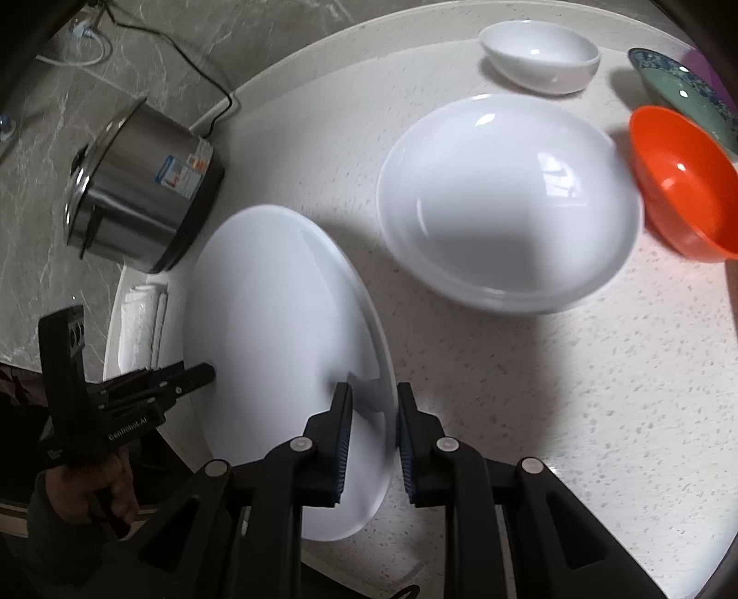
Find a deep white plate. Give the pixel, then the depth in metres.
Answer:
[508,203], 0.156 metres

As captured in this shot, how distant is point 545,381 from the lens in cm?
12.7

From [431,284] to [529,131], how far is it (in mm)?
152

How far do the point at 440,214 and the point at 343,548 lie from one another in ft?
0.82

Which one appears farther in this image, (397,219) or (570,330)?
(397,219)

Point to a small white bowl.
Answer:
[540,55]

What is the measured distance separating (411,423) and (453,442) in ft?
0.06

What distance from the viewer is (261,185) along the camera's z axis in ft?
0.97

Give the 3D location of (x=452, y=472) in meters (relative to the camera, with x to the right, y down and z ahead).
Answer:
(0.023, 0.044, 0.066)

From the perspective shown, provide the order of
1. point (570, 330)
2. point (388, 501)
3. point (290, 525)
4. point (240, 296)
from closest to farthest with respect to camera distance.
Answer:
point (290, 525)
point (570, 330)
point (388, 501)
point (240, 296)

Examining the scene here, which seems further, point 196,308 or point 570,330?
point 196,308

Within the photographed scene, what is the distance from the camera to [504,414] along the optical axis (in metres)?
0.13

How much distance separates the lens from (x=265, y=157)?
31.2cm

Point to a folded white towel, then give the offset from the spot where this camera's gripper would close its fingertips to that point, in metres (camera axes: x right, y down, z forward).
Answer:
(143, 323), offset (-0.357, -0.022, 0.214)

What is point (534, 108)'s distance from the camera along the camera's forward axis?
0.15 m

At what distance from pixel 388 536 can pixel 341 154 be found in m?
0.32

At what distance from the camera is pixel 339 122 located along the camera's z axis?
25.8 centimetres

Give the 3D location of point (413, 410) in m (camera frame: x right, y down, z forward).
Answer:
(0.016, 0.034, 0.095)

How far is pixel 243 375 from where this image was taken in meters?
0.19

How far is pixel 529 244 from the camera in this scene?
0.14 meters

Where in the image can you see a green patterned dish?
[683,88]

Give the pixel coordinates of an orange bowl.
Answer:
(683, 184)

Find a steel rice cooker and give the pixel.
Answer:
(139, 184)
